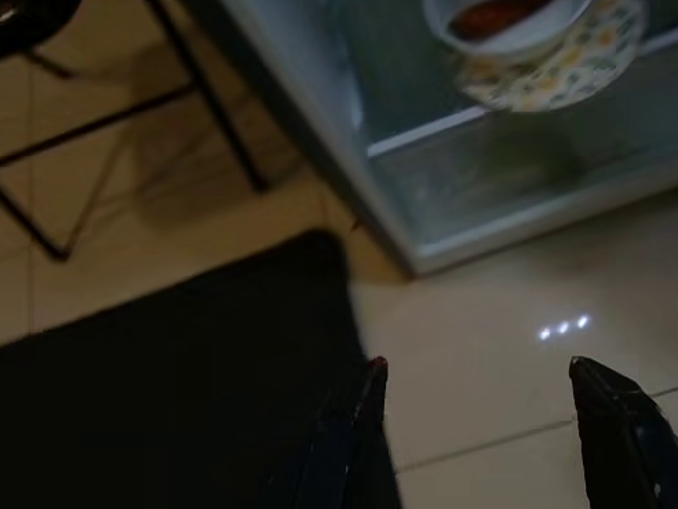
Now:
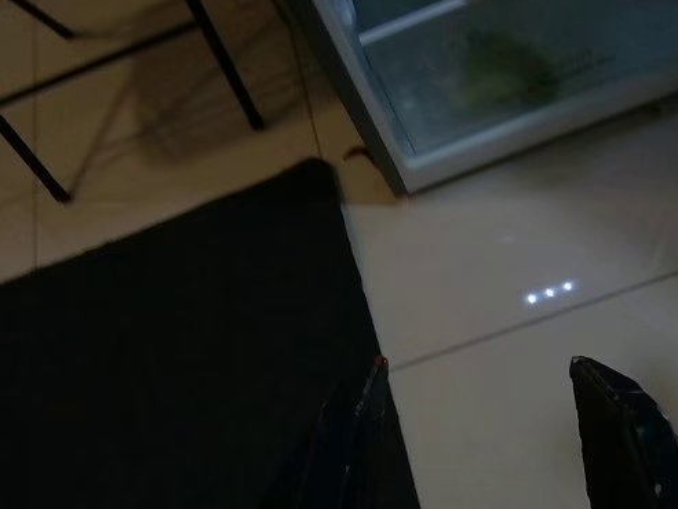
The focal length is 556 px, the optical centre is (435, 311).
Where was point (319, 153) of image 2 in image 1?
[325, 222]
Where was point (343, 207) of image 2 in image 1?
[350, 285]
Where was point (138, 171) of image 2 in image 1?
[136, 231]
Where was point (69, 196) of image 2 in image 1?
[65, 255]
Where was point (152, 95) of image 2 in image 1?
[151, 148]
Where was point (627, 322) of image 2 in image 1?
hidden
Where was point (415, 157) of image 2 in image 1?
[425, 245]
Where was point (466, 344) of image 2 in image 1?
[479, 446]
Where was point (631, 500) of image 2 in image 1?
on the gripper
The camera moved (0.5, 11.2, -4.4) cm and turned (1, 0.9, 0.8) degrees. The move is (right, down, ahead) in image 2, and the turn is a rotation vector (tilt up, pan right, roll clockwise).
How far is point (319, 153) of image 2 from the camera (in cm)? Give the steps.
Match in image 1: (325, 222)
Lens distortion: small
With the camera's turn undone = (325, 222) rotated by (-1, -0.9, -0.8) degrees = (315, 233)
Shift in y = 233 - 153 = 80 px
Pixels from centre = 233 - 311 = -78 px
Depth = (focal length * move down - pixels from centre * move ahead) / shift = (556 * 11.2 - (-78) * (-4.4)) / 80 = (6227.2 - 343.2) / 80 = 5884 / 80 = 73.5 cm
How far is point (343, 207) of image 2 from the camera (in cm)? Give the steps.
Match in image 1: (350, 285)
Lens distortion: small
With the camera's turn undone = (350, 285) rotated by (-1, -0.9, -0.8) degrees = (341, 296)
Shift in y = 296 - 207 = 89 px
Pixels from centre = 296 - 311 = -15 px
Depth = (focal length * move down - pixels from centre * move ahead) / shift = (556 * 11.2 - (-15) * (-4.4)) / 89 = (6227.2 - 66) / 89 = 6161.2 / 89 = 69.2 cm
